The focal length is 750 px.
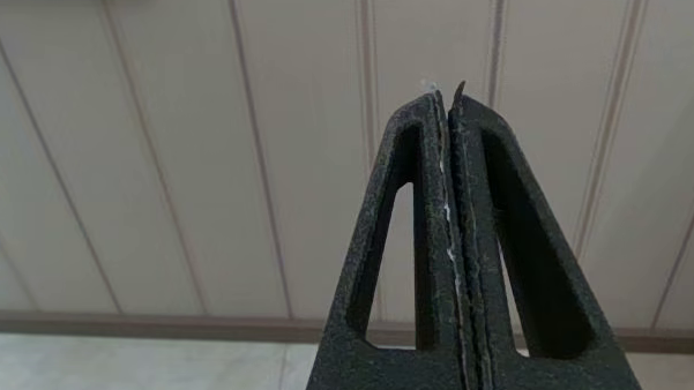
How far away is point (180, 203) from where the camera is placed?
33.78 inches

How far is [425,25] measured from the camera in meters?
0.656

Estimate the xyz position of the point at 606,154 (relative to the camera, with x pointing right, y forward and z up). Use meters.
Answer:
(0.268, 0.753, 0.043)

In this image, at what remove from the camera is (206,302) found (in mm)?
998

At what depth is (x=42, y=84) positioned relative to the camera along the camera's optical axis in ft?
2.417

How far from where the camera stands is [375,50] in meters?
0.679

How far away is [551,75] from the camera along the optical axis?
0.686 meters

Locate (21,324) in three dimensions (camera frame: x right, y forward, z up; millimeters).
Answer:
(-451, 1051, -178)

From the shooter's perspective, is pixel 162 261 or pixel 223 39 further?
pixel 162 261

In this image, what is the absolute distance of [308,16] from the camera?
0.657m

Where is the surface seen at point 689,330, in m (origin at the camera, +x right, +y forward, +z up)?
(0.453, 0.968, -0.179)

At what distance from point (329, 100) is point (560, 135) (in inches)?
9.30

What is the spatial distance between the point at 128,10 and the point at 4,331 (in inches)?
23.78

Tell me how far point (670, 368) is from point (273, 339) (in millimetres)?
535

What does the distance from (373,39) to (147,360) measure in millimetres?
581

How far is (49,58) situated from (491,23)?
420 mm

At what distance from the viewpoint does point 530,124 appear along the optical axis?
731 millimetres

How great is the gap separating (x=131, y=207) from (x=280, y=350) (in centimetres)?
29.7

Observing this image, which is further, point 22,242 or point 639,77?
point 22,242

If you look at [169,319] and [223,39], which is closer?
[223,39]

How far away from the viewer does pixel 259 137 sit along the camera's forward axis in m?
0.773
